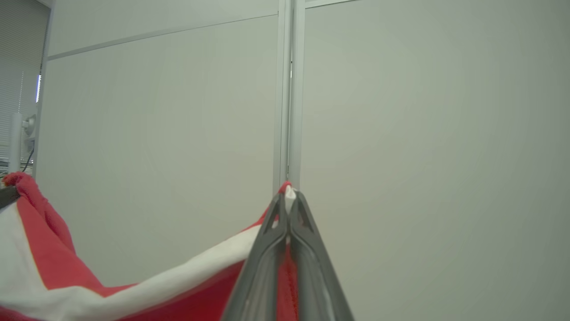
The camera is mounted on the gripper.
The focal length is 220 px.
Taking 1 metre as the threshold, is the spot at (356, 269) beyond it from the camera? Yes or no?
no

